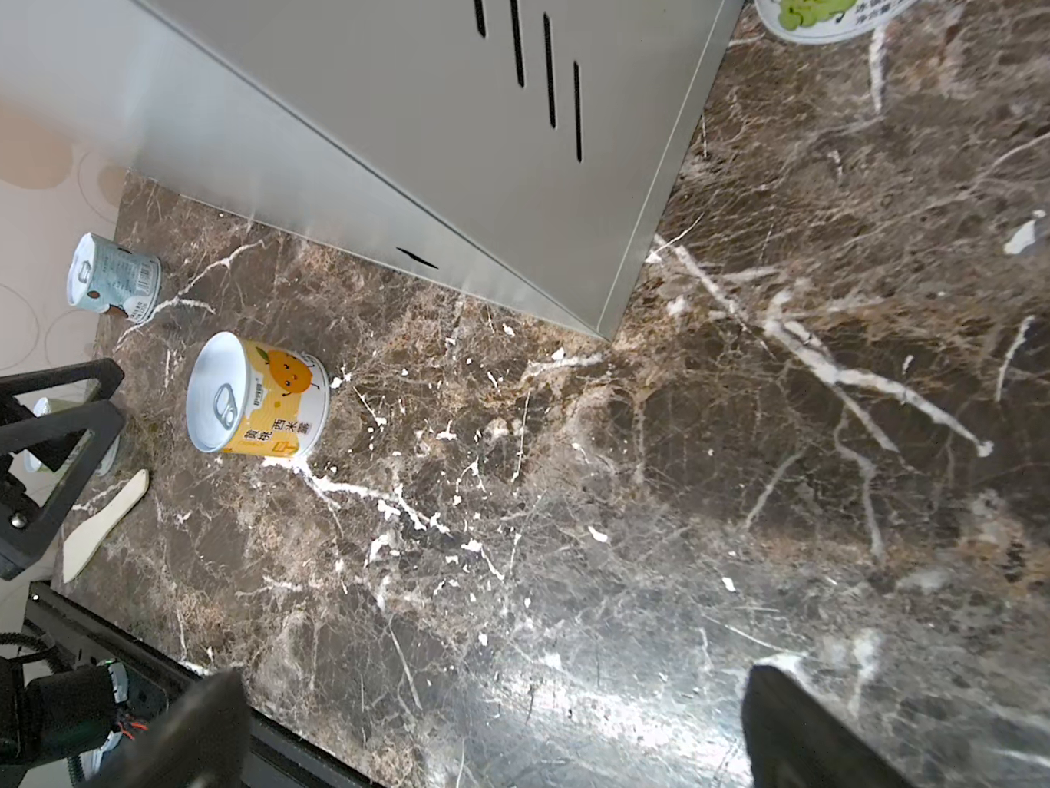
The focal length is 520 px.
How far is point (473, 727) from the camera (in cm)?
26.1
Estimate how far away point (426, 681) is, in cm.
28.2
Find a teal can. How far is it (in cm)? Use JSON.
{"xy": [113, 277], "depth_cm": 53.7}
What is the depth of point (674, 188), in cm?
24.5
